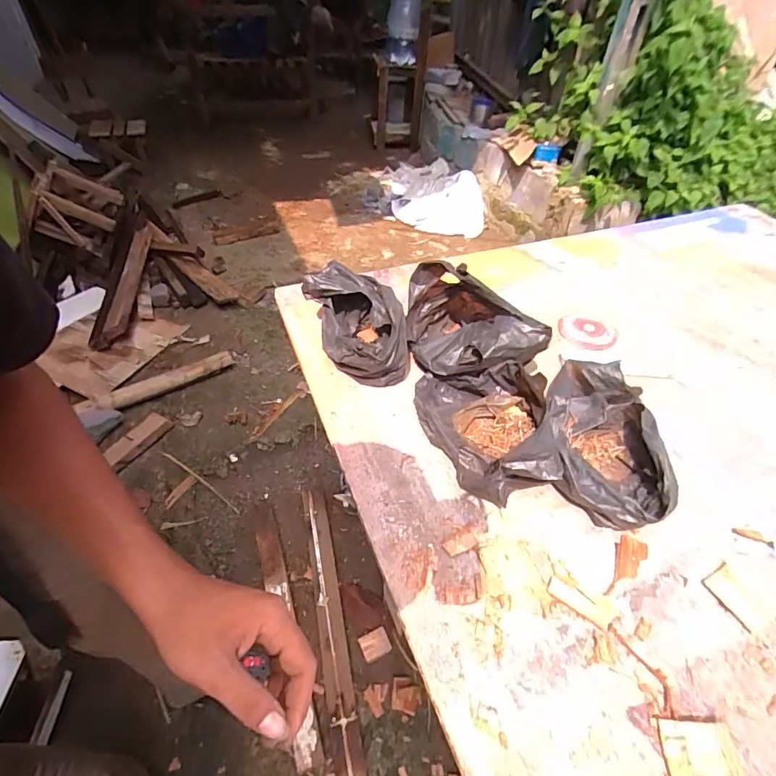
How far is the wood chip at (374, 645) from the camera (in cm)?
105.3
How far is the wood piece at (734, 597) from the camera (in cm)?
45.4
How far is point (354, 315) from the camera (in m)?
0.61
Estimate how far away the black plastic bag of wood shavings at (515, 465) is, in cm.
54.1
